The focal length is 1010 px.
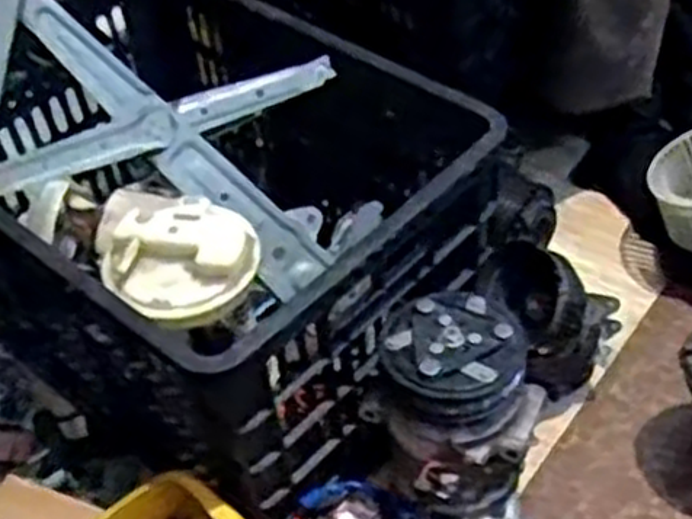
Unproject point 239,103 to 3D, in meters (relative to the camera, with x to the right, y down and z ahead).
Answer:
(-0.093, -0.136, 0.888)

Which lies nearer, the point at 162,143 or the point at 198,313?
the point at 198,313

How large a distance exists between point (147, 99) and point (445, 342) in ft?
1.052

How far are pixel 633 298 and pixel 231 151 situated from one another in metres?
0.460

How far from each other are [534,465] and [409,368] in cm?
24.4

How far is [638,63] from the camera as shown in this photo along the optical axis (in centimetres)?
103.2

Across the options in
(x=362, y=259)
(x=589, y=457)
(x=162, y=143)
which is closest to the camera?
(x=362, y=259)

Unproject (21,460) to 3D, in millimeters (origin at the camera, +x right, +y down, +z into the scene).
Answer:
(-295, 182, 929)

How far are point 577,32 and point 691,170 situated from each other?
18.8 cm

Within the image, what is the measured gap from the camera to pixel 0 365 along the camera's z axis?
102.9cm

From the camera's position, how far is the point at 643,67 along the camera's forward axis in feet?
3.411

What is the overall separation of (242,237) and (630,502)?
1.405 ft

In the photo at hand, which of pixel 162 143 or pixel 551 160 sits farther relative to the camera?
pixel 551 160

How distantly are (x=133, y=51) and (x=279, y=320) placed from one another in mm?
517

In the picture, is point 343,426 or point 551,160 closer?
point 343,426

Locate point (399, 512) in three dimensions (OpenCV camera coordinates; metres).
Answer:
(0.045, 0.214, 0.849)

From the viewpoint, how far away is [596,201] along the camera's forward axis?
1185 mm

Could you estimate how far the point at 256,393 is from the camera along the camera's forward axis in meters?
0.735

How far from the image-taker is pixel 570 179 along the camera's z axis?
1226 millimetres

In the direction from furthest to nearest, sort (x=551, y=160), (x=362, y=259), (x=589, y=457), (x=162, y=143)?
(x=551, y=160) > (x=589, y=457) > (x=162, y=143) > (x=362, y=259)

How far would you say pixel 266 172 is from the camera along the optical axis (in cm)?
110.4

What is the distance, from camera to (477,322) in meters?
0.791

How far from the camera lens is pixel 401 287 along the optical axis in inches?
32.75
